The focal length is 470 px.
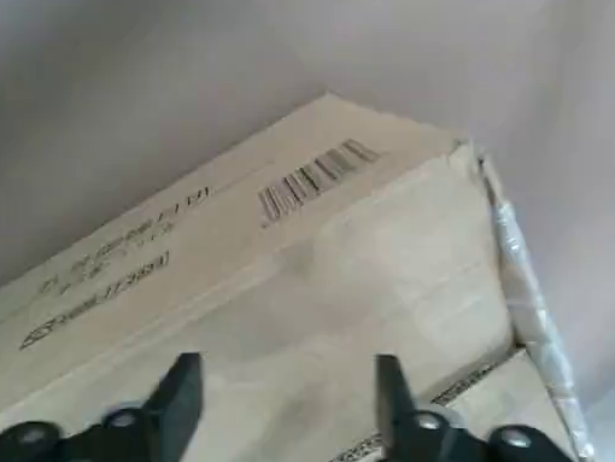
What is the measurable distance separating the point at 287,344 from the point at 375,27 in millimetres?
263

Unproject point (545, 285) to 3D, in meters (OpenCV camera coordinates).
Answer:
(0.236, 0.054, 0.458)

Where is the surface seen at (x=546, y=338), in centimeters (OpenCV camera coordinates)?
(11.2, 5.0, 21.7)

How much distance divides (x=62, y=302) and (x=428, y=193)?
0.18 meters

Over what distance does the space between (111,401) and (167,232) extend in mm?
97

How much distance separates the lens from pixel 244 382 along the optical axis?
0.579 feet

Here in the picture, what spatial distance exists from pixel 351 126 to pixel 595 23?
284mm

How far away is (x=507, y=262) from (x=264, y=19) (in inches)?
9.32

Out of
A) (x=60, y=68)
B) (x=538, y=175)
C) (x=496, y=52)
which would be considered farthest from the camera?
(x=538, y=175)

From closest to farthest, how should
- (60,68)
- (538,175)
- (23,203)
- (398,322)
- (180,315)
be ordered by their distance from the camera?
(180,315) < (398,322) < (60,68) < (23,203) < (538,175)

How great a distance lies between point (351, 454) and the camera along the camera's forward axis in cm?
21.1

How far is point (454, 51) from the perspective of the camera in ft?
1.18

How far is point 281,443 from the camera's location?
199 mm

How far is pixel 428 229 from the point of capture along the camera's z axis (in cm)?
16.8

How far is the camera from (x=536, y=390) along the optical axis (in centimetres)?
23.1

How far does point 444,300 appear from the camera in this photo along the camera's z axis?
190 millimetres

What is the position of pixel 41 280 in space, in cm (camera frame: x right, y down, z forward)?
(-16.8, 3.1, 29.7)

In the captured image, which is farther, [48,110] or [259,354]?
[48,110]

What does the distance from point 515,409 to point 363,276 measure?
128mm

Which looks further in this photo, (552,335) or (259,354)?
(552,335)

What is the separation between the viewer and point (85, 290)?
23.2 cm

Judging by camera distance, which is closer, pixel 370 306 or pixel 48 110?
pixel 370 306

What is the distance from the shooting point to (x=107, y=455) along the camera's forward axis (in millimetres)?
92
